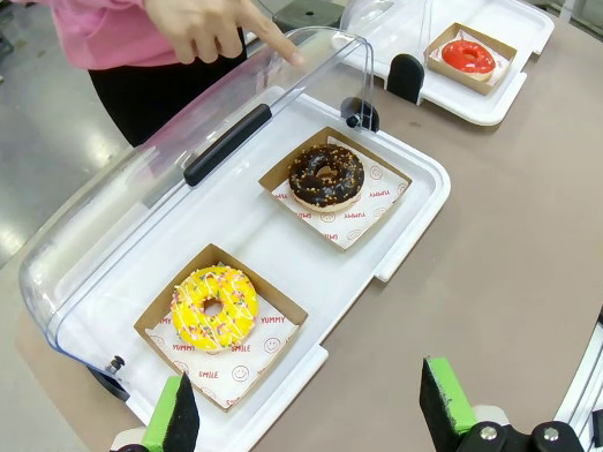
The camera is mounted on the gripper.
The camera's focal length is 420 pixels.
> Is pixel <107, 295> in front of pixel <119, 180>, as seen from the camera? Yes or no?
no
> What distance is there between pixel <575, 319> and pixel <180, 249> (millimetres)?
497mm
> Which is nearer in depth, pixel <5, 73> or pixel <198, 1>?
pixel <198, 1>
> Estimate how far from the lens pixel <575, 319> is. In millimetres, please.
425mm
